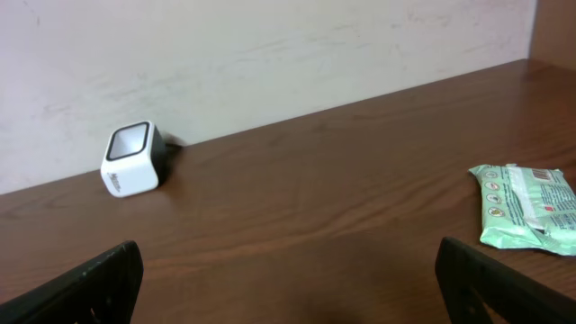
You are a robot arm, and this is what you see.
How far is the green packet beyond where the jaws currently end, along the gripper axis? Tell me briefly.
Estimated 164 millimetres.
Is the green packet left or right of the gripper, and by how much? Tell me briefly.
For the green packet: 229 millimetres right.
